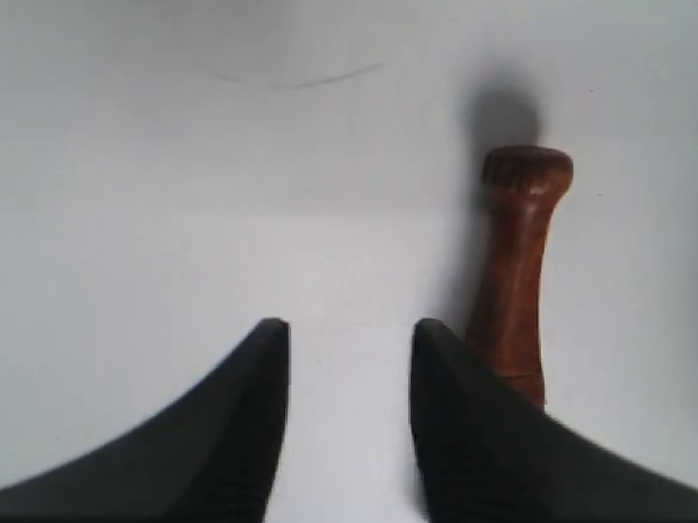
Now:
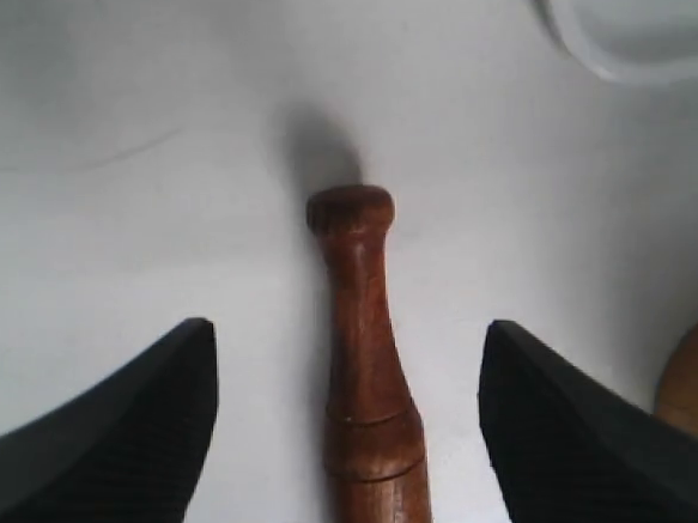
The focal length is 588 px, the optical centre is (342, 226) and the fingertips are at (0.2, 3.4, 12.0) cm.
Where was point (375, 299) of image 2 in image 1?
[534, 262]
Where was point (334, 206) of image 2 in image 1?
[522, 163]
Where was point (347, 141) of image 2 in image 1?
[533, 103]
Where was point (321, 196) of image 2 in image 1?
[501, 153]
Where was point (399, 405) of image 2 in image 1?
[533, 366]
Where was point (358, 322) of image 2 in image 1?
[514, 281]
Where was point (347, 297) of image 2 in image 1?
[508, 255]
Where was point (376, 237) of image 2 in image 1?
[552, 200]
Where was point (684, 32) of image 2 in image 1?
out of view
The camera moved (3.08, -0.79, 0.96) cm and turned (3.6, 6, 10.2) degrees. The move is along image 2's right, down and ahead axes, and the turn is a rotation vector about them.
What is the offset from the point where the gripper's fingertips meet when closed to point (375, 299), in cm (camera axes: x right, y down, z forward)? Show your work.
In image 1: (534, 262)
Lens distortion: small
Corrected for the turn = (534, 262) rotated by (-3.6, -6, -10.2) degrees = (475, 269)
Parallax in x = 475 - 375 = 100 px
Pixels from centre = 475 - 342 = 133 px
Depth = (focal length * move right - pixels from centre * move ahead) / parallax = (588 * 3.08 - 133 * 0.96) / 100 = (1811.04 - 127.68) / 100 = 1683.36 / 100 = 16.8 cm
Right of the camera = (x - centre x) * depth / focal length = (375 - 342) * 16.8 / 588 = 0.9 cm
Down from the camera = (y - centre y) * depth / focal length = (299 - 226) * 16.8 / 588 = 2.1 cm
From the fingertips = (right, down, depth) - fingertips = (0.9, 2.1, 16.8) - (0.2, 3.4, 12.0) = (0.7, -1.3, 4.8) cm
Between the fingers? no
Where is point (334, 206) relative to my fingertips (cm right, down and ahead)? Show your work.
In image 1: (522, 163)
Lens distortion: small
Corrected for the turn = (522, 163) rotated by (-3.6, -6, -10.2) degrees = (446, 177)
Parallax in x = 446 - 334 = 112 px
Pixels from centre = 446 - 342 = 104 px
Depth = (focal length * move right - pixels from centre * move ahead) / parallax = (588 * 3.08 - 104 * 0.96) / 112 = (1811.04 - 99.84) / 112 = 1711.2 / 112 = 15.3 cm
Right of the camera = (x - centre x) * depth / focal length = (334 - 342) * 15.3 / 588 = -0.2 cm
Down from the camera = (y - centre y) * depth / focal length = (206 - 226) * 15.3 / 588 = -0.5 cm
From the fingertips = (right, down, depth) - fingertips = (-0.2, -0.5, 15.3) - (0.2, 3.4, 12.0) = (-0.4, -3.9, 3.3) cm
Between the fingers? no
